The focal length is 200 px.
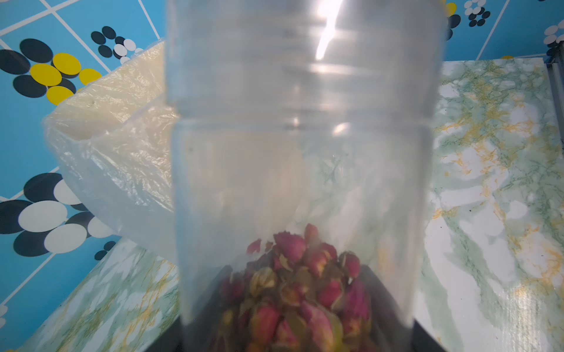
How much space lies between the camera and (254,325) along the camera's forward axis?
6.3cm

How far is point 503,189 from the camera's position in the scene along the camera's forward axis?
28.6 cm

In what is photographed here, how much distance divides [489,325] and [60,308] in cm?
68.3

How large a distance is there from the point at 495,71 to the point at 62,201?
94.1 cm

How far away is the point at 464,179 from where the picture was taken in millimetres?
312

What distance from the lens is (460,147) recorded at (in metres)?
0.35

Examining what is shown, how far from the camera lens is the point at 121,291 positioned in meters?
0.36

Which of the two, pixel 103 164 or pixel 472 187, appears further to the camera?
pixel 472 187

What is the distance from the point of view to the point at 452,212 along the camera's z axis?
0.946 ft

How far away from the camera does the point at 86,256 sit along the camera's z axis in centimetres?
42.9

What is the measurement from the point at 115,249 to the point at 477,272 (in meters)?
0.64

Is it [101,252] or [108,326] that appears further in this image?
[101,252]

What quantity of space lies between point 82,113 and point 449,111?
593mm

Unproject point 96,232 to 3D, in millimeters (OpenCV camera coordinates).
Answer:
(-432, 140, 436)

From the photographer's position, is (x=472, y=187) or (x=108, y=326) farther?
(x=108, y=326)

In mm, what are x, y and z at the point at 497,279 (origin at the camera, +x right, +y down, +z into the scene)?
(240, 126, 231)

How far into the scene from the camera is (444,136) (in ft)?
1.22

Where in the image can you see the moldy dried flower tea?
(301,289)
